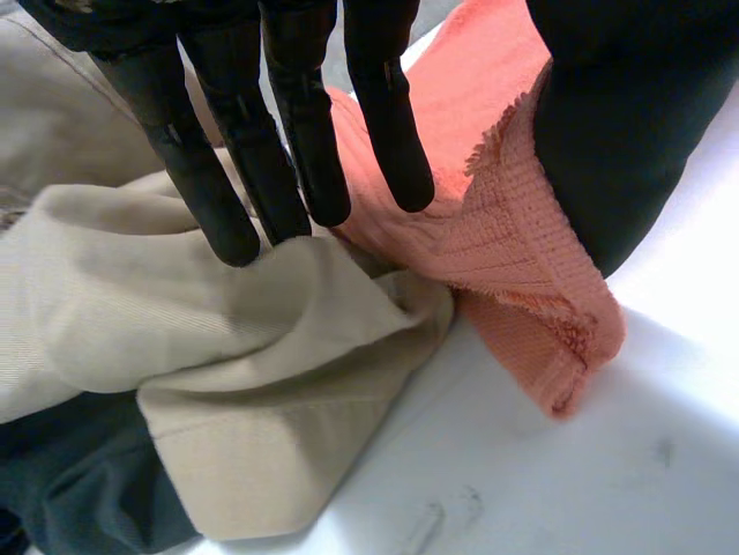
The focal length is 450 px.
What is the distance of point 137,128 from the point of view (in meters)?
0.223

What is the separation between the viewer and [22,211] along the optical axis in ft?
0.669

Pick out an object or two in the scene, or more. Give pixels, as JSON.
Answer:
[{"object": "dark garment", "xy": [69, 498]}]

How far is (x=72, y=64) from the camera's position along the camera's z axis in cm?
19.5

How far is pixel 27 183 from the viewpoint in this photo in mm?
204

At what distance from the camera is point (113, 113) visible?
8.40 inches

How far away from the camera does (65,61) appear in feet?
0.637

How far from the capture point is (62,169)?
213mm

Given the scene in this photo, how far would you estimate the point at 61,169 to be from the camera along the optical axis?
0.213 metres
